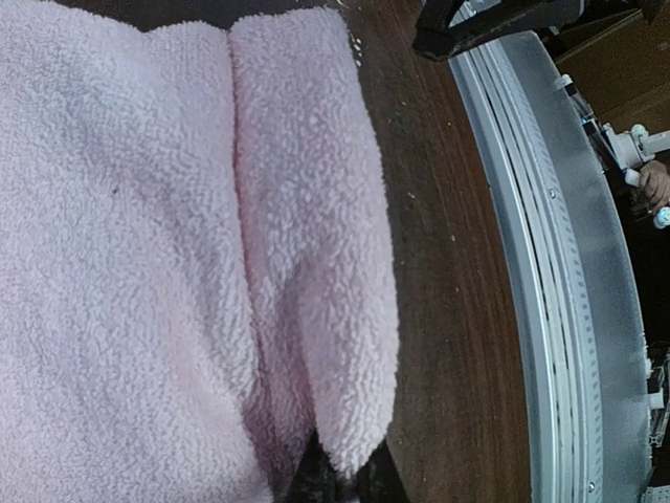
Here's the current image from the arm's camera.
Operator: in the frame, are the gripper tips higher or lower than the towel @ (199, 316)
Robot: lower
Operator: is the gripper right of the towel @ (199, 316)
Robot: yep
